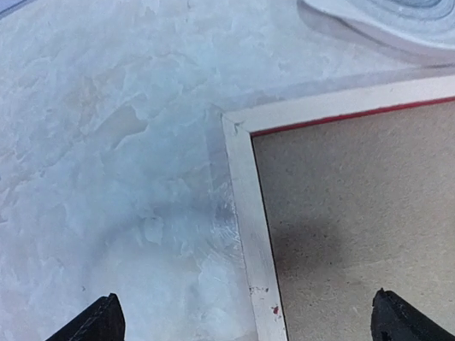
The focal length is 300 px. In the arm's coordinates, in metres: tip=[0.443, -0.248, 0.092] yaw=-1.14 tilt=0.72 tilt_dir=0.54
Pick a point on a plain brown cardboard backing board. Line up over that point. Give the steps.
Plain brown cardboard backing board: at (396, 201)
Where the gripper would land: (255, 289)
Error right in the image ≈ 0.084 m
Error up in the image ≈ 0.045 m
Image right, in the arm's axes = (cos(yaw), sin(yaw)) = (cos(-1.14), sin(-1.14)) = (0.418, -0.909)
Image up, in the arm's axes = (-sin(yaw), cos(yaw)) = (0.909, 0.418)
Move = error right × image right + error up × image up = 0.084 × (0.418, -0.909) + 0.045 × (0.909, 0.418) = (0.076, -0.058) m
New position = tip + move = (0.443, -0.248) + (0.076, -0.058) = (0.519, -0.306) m
Length of the move = √(0.076² + (-0.058)²) = 0.096 m
Already lined up (within 0.02 m)? 0.096 ≥ 0.02, so no
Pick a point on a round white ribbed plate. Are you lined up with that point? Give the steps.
Round white ribbed plate: at (447, 21)
Where the gripper would land: (255, 289)
Error right in the image ≈ 0.164 m
Error up in the image ≈ 0.183 m
Image right, in the arm's axes = (cos(yaw), sin(yaw)) = (cos(-1.14), sin(-1.14)) = (0.418, -0.909)
Image up, in the arm's axes = (-sin(yaw), cos(yaw)) = (0.909, 0.418)
Move = error right × image right + error up × image up = 0.164 × (0.418, -0.909) + 0.183 × (0.909, 0.418) = (0.235, -0.073) m
New position = tip + move = (0.443, -0.248) + (0.235, -0.073) = (0.678, -0.321) m
Length of the move = √(0.235² + (-0.073)²) = 0.246 m
Lined up (within 0.02 m)? 0.246 ≥ 0.02, so no
